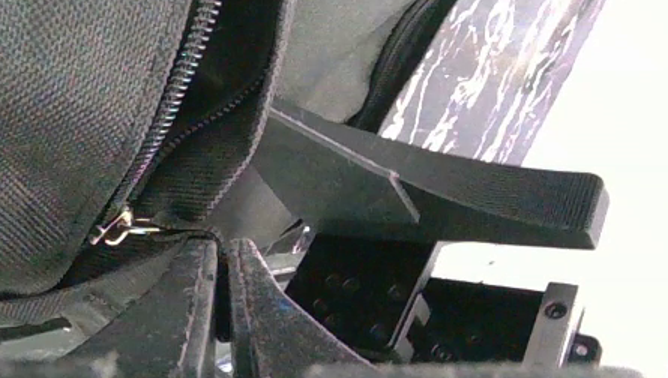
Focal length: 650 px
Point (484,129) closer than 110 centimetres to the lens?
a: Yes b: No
a

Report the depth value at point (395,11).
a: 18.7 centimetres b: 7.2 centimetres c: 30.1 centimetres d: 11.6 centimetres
c

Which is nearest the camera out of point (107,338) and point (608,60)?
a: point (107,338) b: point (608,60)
a

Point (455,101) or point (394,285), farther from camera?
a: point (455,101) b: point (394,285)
a

